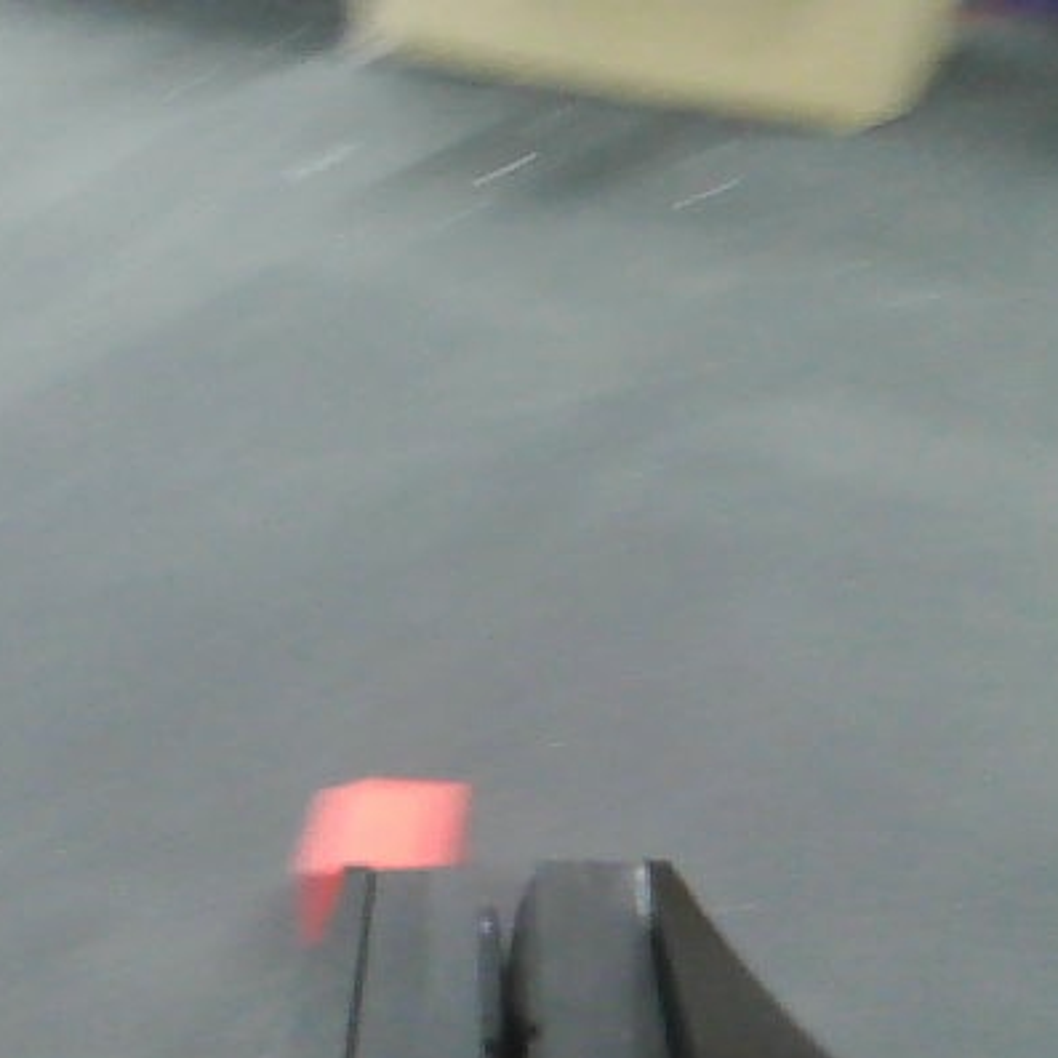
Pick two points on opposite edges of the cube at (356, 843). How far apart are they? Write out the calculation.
Physical size: about 6.6 cm
Edges: (294, 876), (466, 786)
Size in pixels = sqrt((466 - 294)^2 + (876 - 786)^2) = 194 px
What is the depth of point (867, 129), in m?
0.960
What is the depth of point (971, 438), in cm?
62.8
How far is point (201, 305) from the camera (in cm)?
75.8
